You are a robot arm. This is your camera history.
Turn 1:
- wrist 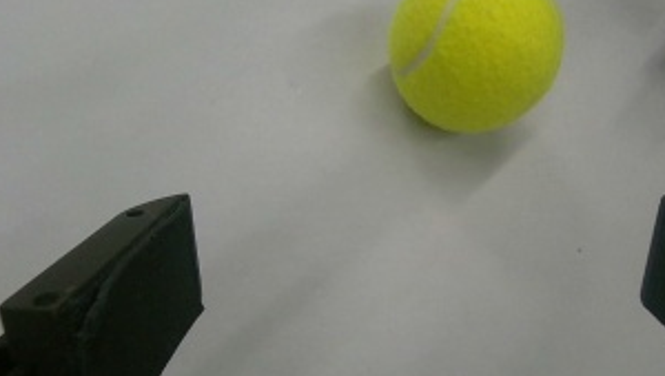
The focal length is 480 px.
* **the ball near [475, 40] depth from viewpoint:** 159 mm
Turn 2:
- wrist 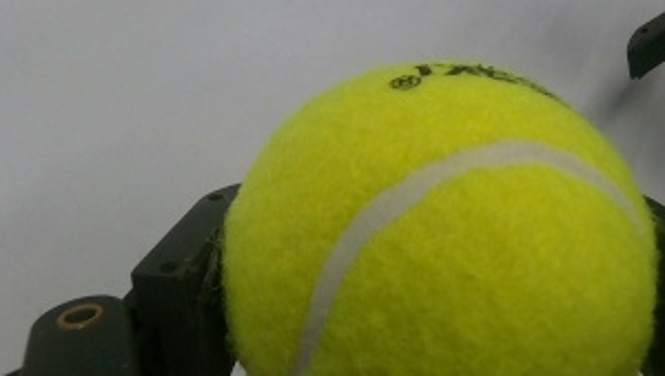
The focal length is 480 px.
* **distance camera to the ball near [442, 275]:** 53 mm
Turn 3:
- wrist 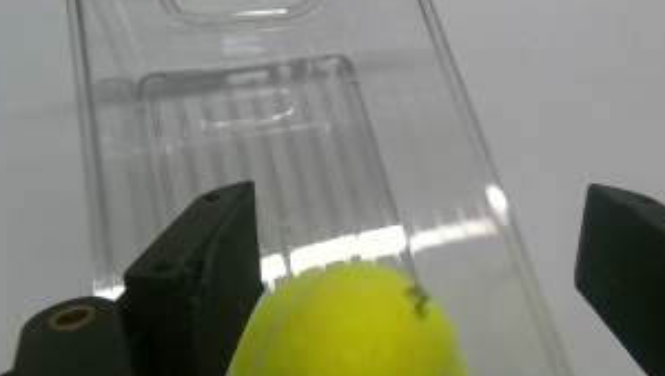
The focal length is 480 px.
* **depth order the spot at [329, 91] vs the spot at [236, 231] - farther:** the spot at [329, 91]
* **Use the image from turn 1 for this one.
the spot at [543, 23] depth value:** 161 mm
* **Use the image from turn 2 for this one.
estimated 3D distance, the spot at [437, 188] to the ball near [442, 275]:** 10 mm
